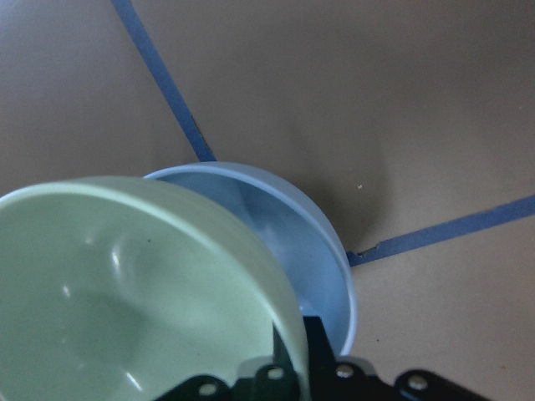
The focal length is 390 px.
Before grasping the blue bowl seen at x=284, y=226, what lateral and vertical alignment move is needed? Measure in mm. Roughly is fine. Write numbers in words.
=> Left by four millimetres, then up by thirty-seven millimetres
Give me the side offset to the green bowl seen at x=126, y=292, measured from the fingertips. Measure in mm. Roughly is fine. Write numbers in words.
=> Left by seventy-six millimetres
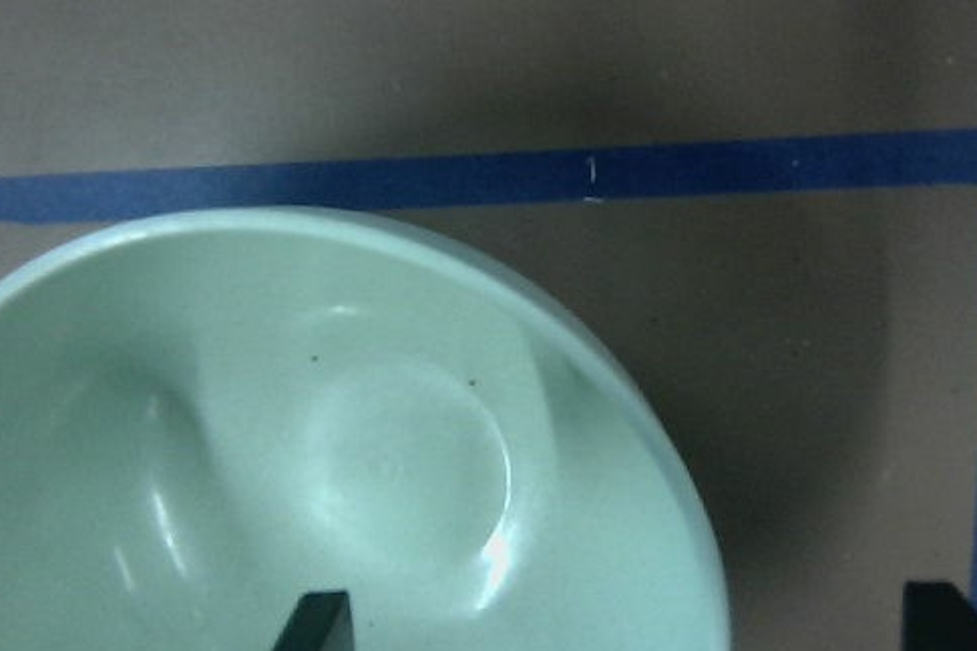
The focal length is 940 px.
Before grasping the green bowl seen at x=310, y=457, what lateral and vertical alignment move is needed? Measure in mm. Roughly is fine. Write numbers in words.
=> Left by sixty-two millimetres, then up by sixteen millimetres
